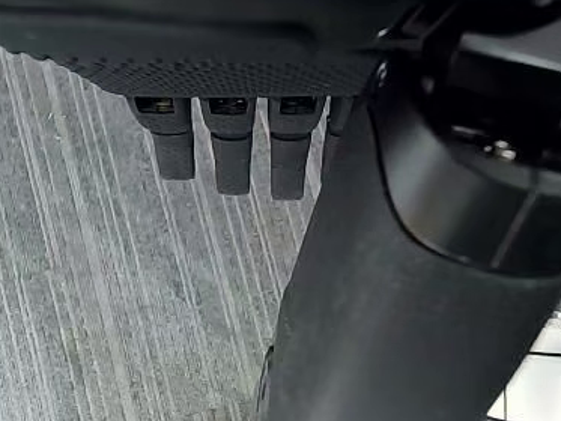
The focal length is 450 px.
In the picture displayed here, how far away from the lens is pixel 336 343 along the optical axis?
0.242ft

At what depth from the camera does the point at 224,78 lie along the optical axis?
8.0cm

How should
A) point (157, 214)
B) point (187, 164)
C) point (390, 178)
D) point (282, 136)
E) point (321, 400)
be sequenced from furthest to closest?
1. point (157, 214)
2. point (187, 164)
3. point (282, 136)
4. point (321, 400)
5. point (390, 178)

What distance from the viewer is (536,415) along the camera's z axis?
9.88 inches

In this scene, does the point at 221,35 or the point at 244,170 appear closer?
the point at 221,35

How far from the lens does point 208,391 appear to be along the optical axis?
0.59 meters

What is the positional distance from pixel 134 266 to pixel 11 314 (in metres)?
0.17

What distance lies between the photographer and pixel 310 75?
0.08 m

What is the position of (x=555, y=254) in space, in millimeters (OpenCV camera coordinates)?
(33, 5, 56)

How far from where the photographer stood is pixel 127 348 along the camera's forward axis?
23.24 inches

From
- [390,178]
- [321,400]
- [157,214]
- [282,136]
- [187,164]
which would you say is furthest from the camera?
[157,214]

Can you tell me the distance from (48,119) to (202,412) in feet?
1.39

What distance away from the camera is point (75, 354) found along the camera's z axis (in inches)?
23.28

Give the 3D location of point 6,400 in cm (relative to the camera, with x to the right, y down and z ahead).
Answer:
(-35.1, 24.3, 59.4)

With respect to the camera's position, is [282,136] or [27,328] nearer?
[282,136]

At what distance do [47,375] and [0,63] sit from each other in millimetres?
409

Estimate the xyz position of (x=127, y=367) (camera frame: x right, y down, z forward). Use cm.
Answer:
(-19.6, 19.9, 59.1)

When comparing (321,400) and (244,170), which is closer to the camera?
(321,400)

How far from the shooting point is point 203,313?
0.59m

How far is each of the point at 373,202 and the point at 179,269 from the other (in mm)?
550

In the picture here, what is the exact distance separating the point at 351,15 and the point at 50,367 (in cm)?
65.6

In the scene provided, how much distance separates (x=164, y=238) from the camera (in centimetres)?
58.5

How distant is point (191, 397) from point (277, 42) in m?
0.60
